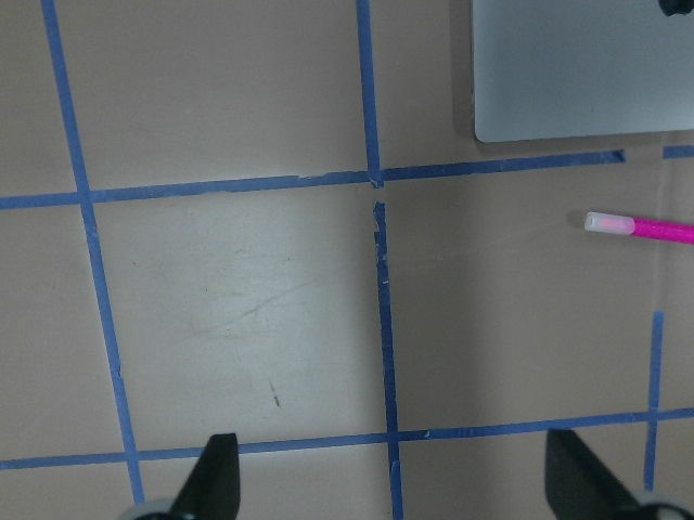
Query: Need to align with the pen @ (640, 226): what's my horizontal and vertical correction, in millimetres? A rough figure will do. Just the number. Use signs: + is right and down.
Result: [226, -57]
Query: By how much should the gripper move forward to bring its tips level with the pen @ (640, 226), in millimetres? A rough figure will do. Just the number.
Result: 266
